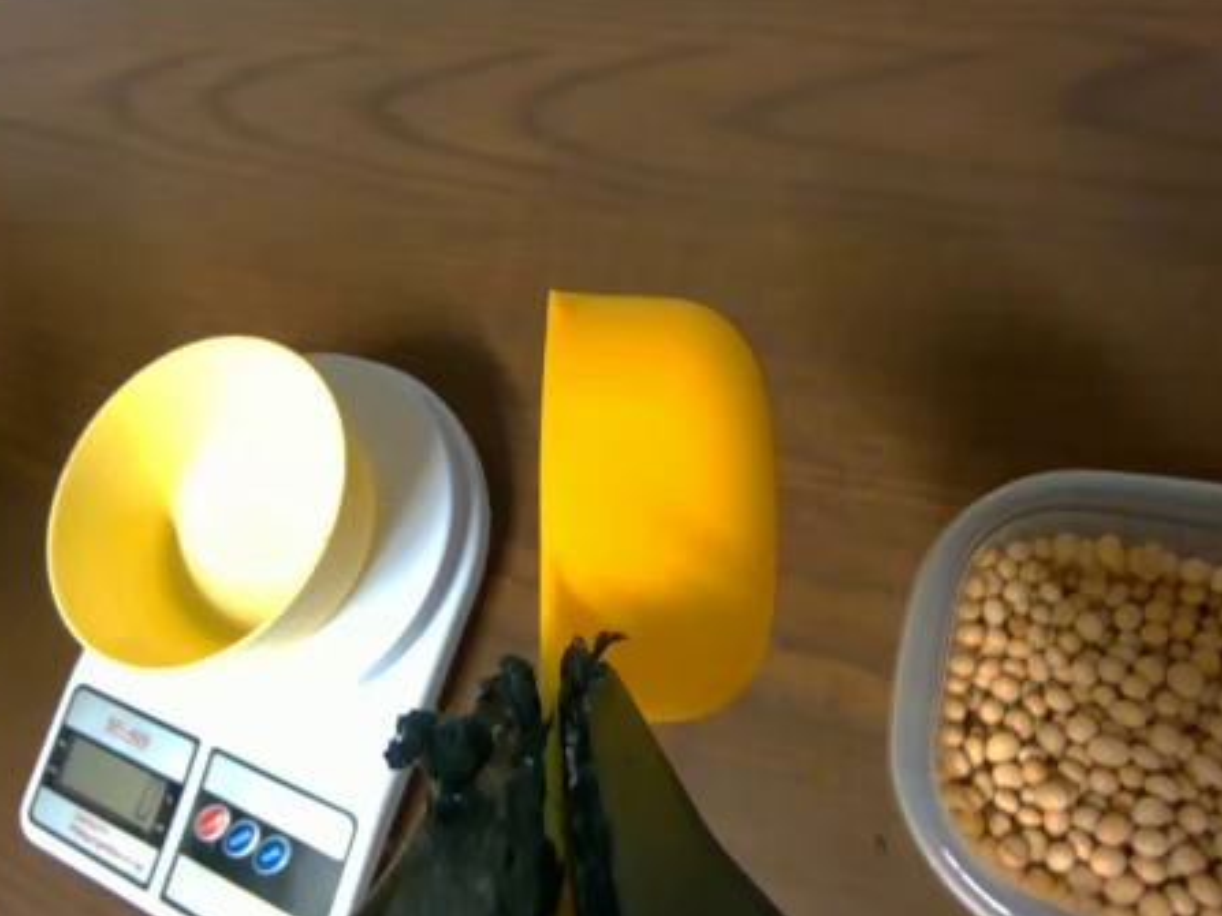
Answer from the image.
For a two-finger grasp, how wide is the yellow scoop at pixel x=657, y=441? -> 30 mm
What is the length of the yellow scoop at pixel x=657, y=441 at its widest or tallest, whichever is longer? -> 57 mm
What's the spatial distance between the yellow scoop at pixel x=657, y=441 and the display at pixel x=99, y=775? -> 323 mm
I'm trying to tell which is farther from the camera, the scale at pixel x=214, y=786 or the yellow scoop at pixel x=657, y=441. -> the scale
